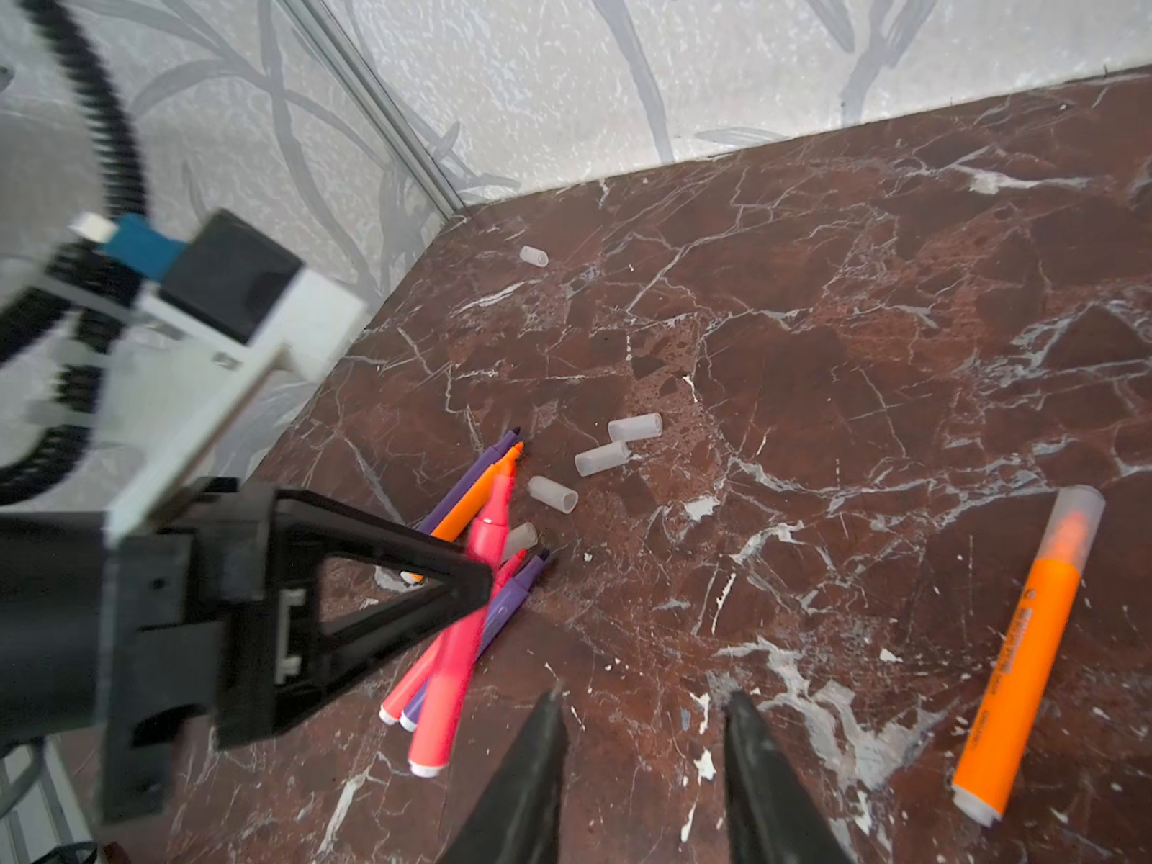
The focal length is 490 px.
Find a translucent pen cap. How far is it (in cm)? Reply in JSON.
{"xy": [1079, 505], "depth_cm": 20.8}
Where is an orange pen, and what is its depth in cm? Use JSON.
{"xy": [1007, 712], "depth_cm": 18.1}
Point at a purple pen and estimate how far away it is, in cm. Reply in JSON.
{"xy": [513, 589], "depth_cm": 30.6}
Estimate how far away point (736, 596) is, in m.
0.259
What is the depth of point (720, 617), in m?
0.256
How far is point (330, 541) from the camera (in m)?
0.155
